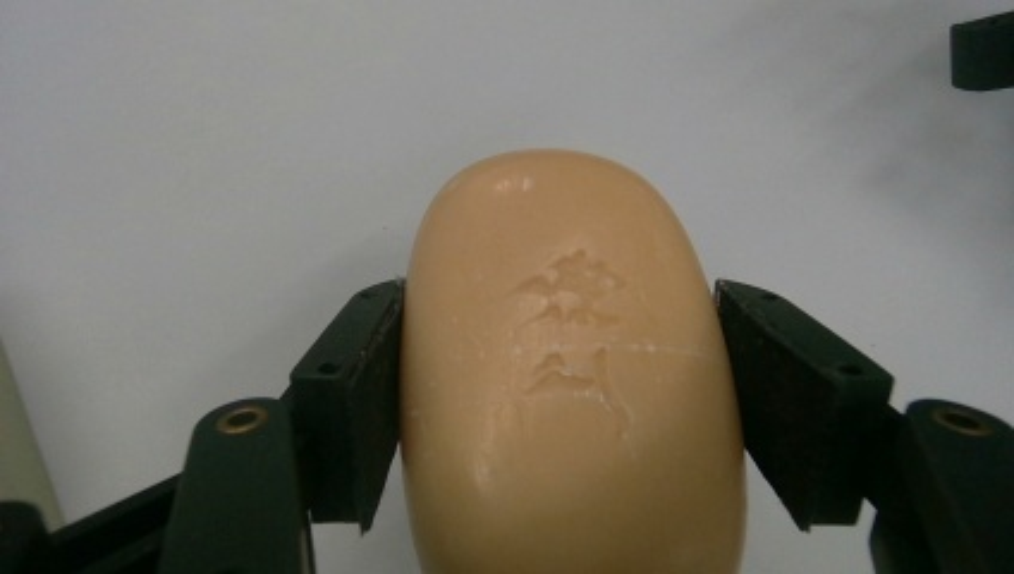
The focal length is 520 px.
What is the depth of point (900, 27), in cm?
25.3
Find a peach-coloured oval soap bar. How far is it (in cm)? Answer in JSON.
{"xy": [572, 443], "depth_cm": 7.2}
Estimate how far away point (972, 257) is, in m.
0.187
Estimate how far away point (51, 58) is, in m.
0.221
